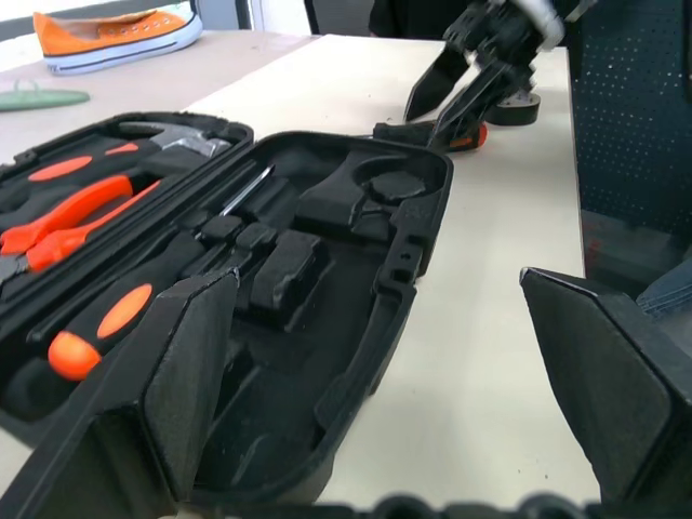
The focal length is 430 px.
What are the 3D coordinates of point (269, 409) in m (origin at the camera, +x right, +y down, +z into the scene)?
(-0.027, 0.052, 0.150)

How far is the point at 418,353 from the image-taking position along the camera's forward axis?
175 millimetres

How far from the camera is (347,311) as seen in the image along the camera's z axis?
7.49 inches

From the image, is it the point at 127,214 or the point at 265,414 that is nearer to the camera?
the point at 265,414

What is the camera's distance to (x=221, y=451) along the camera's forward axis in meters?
0.137

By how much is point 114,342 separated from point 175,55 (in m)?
0.594

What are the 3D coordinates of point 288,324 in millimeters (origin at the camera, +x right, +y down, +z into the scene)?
(-25, 28, 184)

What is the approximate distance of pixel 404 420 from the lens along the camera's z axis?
0.150 metres

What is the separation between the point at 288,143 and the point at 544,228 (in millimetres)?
177

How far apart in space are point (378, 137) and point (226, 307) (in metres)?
0.260

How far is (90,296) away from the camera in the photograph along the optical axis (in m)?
0.184

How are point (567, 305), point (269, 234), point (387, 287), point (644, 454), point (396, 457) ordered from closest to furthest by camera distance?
point (644, 454), point (567, 305), point (396, 457), point (387, 287), point (269, 234)

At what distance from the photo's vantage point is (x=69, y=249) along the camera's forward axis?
202mm

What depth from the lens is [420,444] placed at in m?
0.143

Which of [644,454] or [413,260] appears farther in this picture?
[413,260]

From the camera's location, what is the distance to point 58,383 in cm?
15.4

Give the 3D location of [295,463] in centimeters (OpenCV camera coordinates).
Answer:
(-1.5, 6.2, 13.1)

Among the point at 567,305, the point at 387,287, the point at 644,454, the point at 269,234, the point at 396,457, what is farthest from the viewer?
the point at 269,234

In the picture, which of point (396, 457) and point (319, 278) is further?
point (319, 278)

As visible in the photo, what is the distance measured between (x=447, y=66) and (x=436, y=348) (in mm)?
265

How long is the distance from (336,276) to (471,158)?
0.171 m

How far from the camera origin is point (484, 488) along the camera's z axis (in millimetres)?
130

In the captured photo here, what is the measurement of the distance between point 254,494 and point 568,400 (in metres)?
0.080
